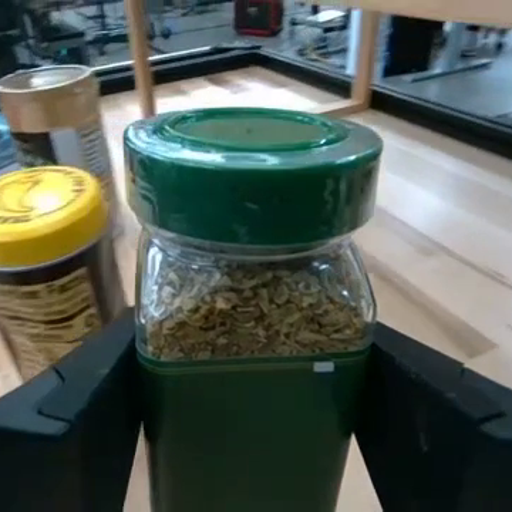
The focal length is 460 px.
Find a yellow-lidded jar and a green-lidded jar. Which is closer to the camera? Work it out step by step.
Yellow-lidded jar: at (30, 225), depth: about 13.8 cm
Green-lidded jar: at (252, 178), depth: about 6.2 cm
Compare the depths: 6.2 < 13.8
Closer to the camera: green-lidded jar
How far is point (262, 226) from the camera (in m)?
0.07
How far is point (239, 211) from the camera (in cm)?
6.5
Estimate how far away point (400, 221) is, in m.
0.32
